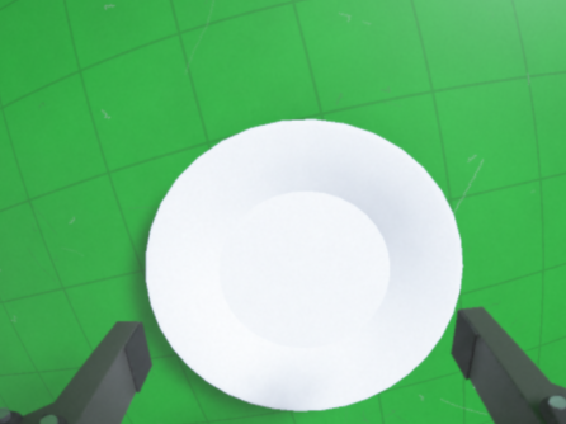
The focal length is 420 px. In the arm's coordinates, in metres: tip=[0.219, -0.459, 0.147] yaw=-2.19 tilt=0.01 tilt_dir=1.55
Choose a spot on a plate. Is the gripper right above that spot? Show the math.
Plate: at (303, 265)
Going straight down, the gripper lands at: (298, 262)
Gap right in the image ≈ 0.003 m
Gap up in the image ≈ -0.002 m
Image right, in the arm's axes = (cos(yaw), sin(yaw)) = (cos(-2.19), sin(-2.19)) = (-0.580, -0.814)
Image up, in the arm's axes = (-sin(yaw), cos(yaw)) = (0.814, -0.580)
Move = gap right · image right + gap up · image up = 0.003 · (-0.580, -0.814) + (-0.002) · (0.814, -0.580) = (-0.003, -0.001) m
Target = tip + move = (0.219, -0.459) + (-0.003, -0.001) = (0.216, -0.460) m
Distance to move = √((-0.003)² + (-0.001)²) = 0.003 m
Lined up (within 0.02 m)? 0.003 < 0.02, so yes
